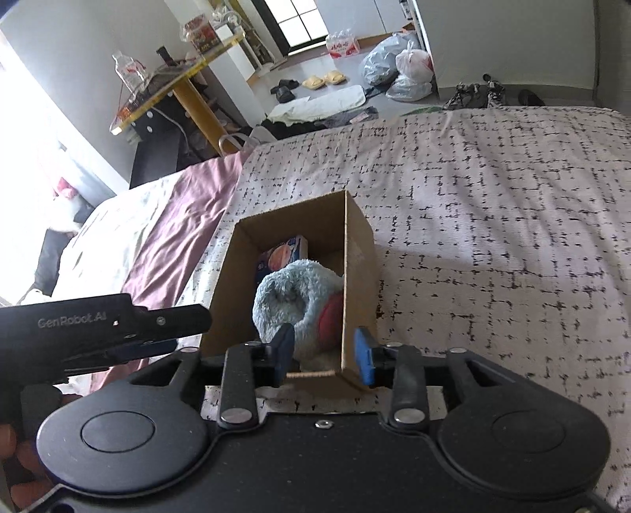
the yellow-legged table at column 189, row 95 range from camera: 80.2 centimeters
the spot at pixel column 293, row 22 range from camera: 225.5 centimeters
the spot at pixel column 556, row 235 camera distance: 26.8 centimeters
